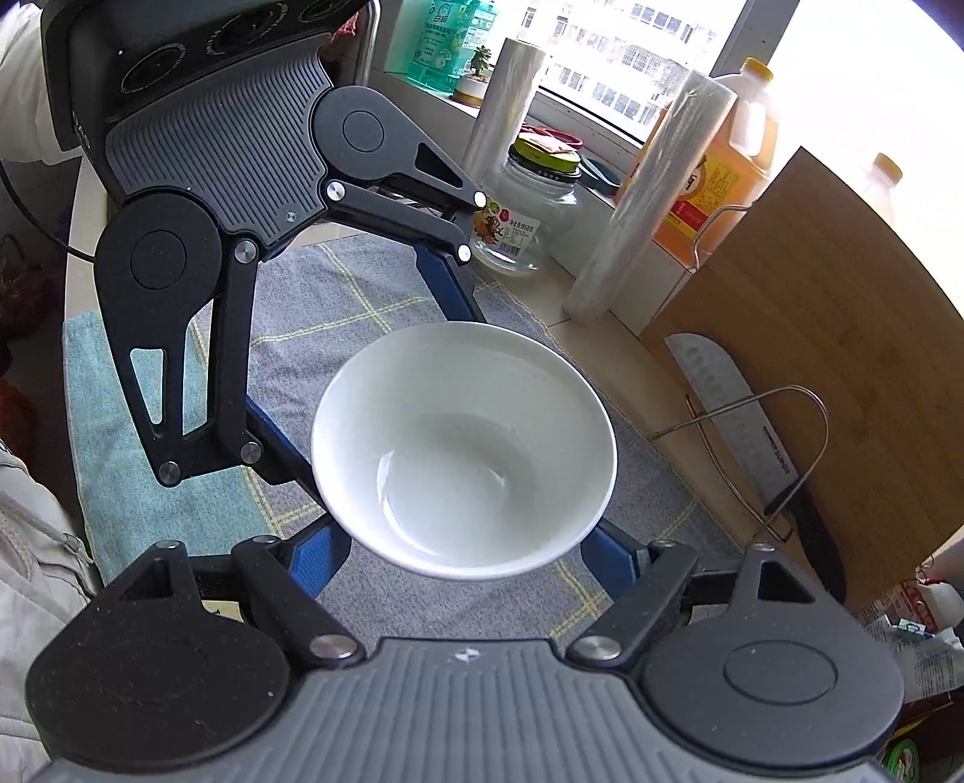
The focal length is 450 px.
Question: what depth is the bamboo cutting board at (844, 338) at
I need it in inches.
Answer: 10.4 in

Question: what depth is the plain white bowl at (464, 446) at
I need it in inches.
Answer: 6.8 in

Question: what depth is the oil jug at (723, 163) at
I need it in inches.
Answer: 13.4 in

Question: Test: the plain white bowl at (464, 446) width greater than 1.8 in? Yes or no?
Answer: yes

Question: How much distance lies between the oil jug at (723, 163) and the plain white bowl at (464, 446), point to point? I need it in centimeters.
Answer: 40.1 cm

